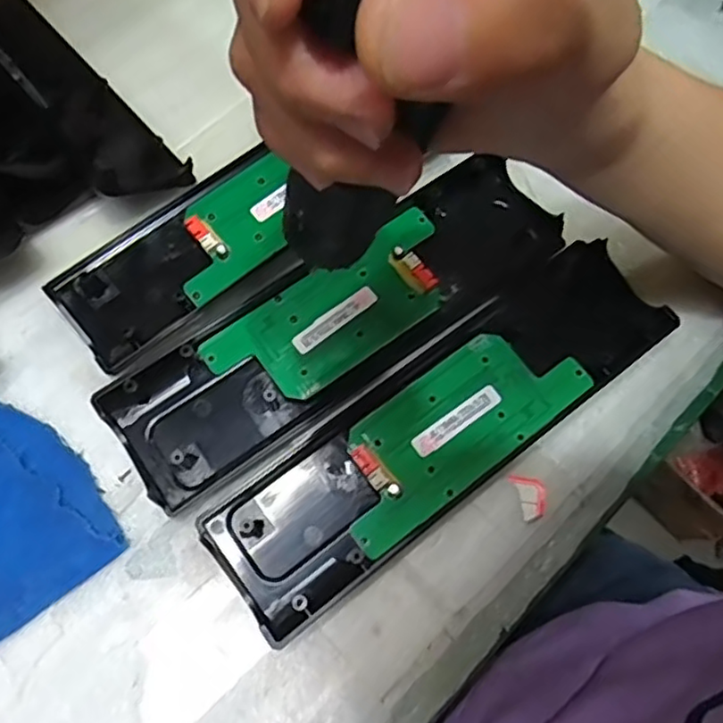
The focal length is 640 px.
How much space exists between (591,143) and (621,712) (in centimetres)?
25.9

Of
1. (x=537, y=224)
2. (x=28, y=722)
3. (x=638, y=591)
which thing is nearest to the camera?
(x=28, y=722)

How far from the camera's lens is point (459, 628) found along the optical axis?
294mm

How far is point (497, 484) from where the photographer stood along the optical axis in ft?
1.018

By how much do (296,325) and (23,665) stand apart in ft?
0.641

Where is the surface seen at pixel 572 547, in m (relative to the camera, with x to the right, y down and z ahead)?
(0.102, 0.090, 0.310)

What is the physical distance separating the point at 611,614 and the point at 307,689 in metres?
0.227

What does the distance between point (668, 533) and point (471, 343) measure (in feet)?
2.908

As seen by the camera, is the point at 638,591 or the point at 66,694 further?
the point at 638,591

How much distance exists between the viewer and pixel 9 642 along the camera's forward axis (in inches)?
11.17

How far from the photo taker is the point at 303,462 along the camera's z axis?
0.308 meters

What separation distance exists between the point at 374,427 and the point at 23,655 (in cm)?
18.5

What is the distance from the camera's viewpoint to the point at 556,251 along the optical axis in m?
0.346

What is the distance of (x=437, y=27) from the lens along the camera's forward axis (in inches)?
3.57

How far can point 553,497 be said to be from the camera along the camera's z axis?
0.313 metres

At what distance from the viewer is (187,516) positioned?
30.4cm

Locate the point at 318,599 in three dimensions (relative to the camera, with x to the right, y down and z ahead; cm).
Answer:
(-2.0, 10.7, 28.9)

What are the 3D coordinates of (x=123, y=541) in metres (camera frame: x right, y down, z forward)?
(-0.111, 0.084, 0.299)

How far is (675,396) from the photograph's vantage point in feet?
1.086

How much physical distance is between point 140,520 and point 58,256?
0.150 meters

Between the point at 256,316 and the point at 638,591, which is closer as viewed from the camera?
the point at 256,316

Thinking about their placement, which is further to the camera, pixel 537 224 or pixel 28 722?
pixel 537 224

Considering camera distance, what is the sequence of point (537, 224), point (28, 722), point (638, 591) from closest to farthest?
1. point (28, 722)
2. point (537, 224)
3. point (638, 591)
